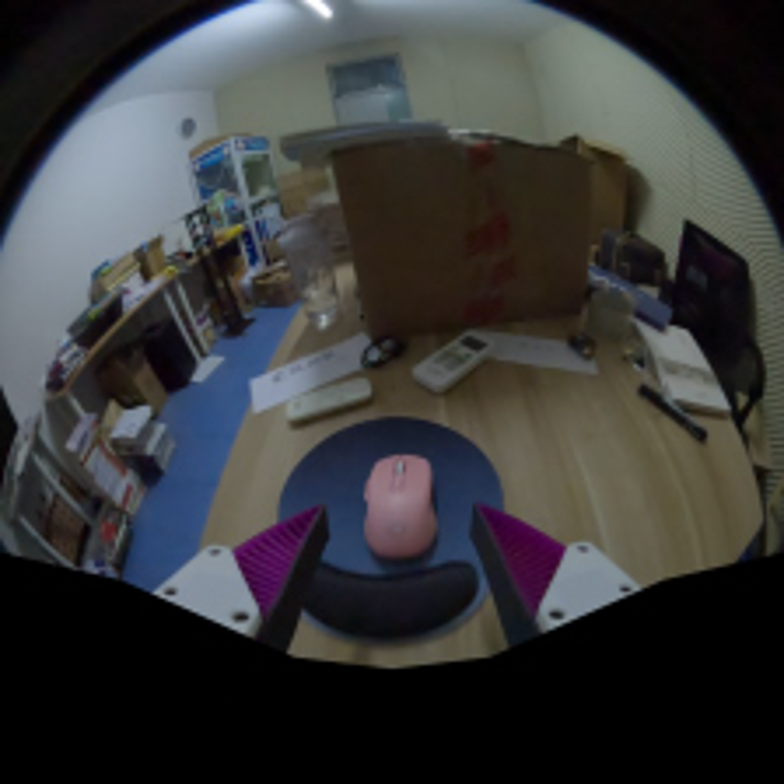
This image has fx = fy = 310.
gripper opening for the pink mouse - 5.4 cm.
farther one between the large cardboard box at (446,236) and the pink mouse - The large cardboard box.
